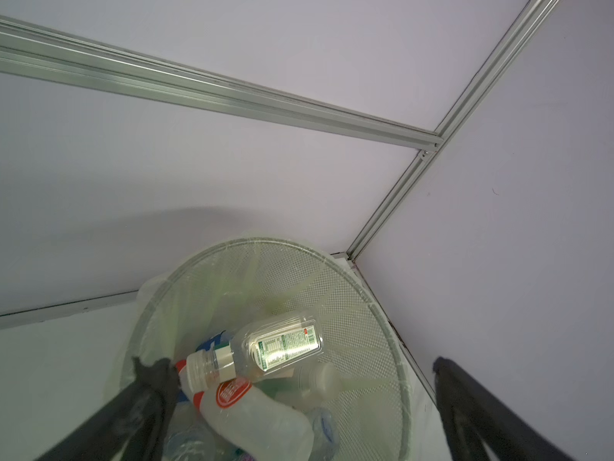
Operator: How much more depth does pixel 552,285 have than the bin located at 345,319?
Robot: approximately 5.1 in
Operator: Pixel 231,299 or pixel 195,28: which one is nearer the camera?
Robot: pixel 195,28
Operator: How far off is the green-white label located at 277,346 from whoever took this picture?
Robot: approximately 12.3 in
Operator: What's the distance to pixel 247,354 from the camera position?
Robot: approximately 12.0 in
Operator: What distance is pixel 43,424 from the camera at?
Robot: approximately 13.7 in
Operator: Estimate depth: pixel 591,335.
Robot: approximately 17.2 in
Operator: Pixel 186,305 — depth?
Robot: approximately 10.9 in
